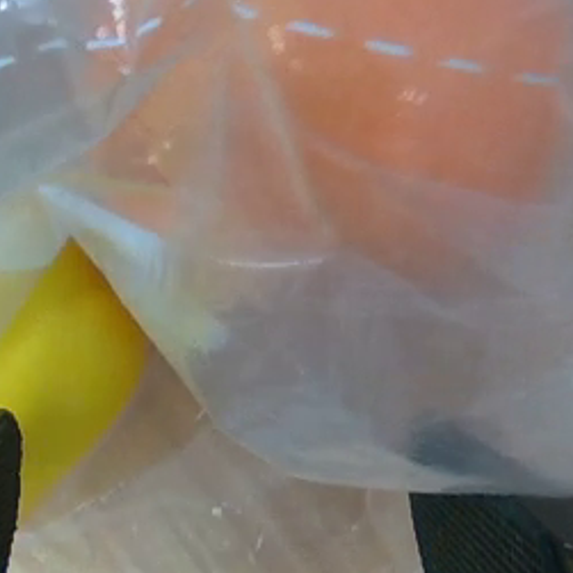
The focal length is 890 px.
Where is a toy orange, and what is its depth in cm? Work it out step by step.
Position in the image: (384, 62)
Edge pixels: (141, 39), (560, 107)
Span in the image = sqrt((560 - 141)^2 + (107 - 39)^2) = 424 px
Real span ≈ 8.5 cm
Distance from the camera = focal length * real span / span in the image = 890 * 8.5 / 424 = 17.8 cm
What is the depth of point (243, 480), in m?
0.199
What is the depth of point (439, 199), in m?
0.177
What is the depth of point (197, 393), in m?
0.189
